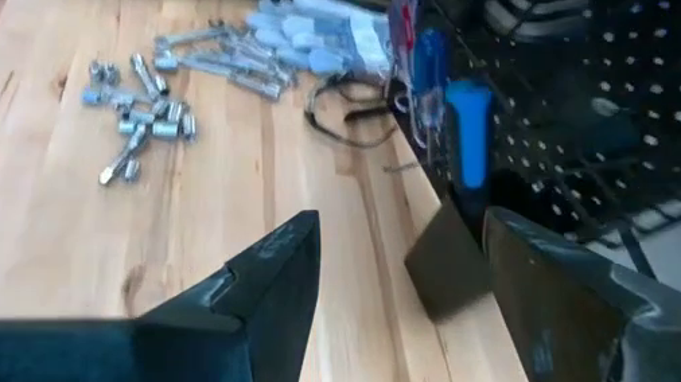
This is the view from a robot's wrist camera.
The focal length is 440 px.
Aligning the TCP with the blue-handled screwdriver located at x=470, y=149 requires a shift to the right.
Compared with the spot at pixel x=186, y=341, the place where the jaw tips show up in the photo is higher.
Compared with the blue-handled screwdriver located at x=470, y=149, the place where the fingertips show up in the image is lower.
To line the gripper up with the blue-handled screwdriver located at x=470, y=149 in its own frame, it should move 7.0 centimeters right and 4.6 centimeters down.
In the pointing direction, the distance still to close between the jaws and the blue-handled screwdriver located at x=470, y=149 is 20.0 centimeters.
